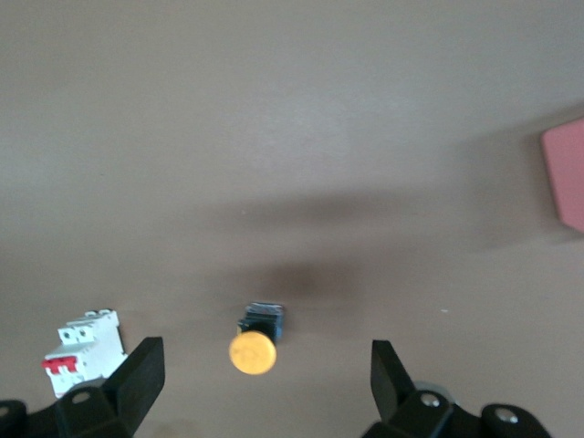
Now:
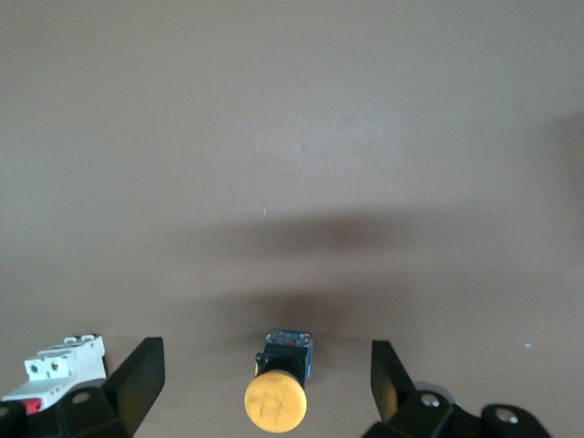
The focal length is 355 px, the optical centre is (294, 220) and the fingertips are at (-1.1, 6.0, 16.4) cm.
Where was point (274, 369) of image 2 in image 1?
[251, 330]
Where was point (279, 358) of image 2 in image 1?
[256, 323]
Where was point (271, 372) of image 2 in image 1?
[249, 332]
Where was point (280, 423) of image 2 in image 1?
[256, 367]
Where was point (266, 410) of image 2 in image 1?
[246, 358]
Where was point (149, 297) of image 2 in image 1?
[153, 277]
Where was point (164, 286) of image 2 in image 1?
[165, 268]
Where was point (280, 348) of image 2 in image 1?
[257, 315]
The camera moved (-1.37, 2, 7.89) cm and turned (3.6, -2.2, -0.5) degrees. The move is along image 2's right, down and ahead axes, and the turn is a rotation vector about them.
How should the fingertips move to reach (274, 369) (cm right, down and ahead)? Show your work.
Same point in image 1: (251, 330)
Lens distortion: small
Corrected for the turn = (251, 330) rotated by (-3.6, 2.2, 0.5) degrees = (263, 354)
Parallax in y = 354 - 369 = -15 px
Pixels from centre = 354 - 220 = 134 px
Depth = (focal length × move down - pixels from centre × move ahead) / parallax = (355 × 2 - 134 × 7.89) / (-15) = (710 - 1057.26) / (-15) = -347.26 / (-15) = 23.2 cm
Right of the camera = (x - centre x) × depth / focal length = (274 - 294) × 23.2 / 355 = -1.3 cm
Down from the camera = (y - centre y) × depth / focal length = (369 - 220) × 23.2 / 355 = 9.7 cm
Offset = (right, down, depth) - fingertips = (-1.3, 9.7, 23.2) - (-1.1, 6.0, 16.4) = (-0.2, 3.7, 6.8) cm
If I closed now, would that point be between the fingertips? no
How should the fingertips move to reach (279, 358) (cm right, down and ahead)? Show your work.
Same point in image 1: (256, 323)
Lens distortion: small
Corrected for the turn = (256, 323) rotated by (-3.6, 2.2, 0.5) degrees = (268, 347)
Parallax in x = 268 - 279 = -11 px
Pixels from centre = 268 - 294 = -26 px
Depth = (focal length × move right - pixels from centre × move ahead) / parallax = (355 × (-1.37) - (-26) × 7.89) / (-11) = (-486.35 - (-205.14)) / (-11) = -281.21 / (-11) = 25.6 cm
Right of the camera = (x - centre x) × depth / focal length = (279 - 294) × 25.6 / 355 = -1.1 cm
Down from the camera = (y - centre y) × depth / focal length = (358 - 220) × 25.6 / 355 = 10.0 cm
Offset = (right, down, depth) - fingertips = (-1.1, 10.0, 25.6) - (-1.1, 6.0, 16.4) = (0.0, 4.0, 9.2) cm
If I closed now, would that point be between the fingertips? no
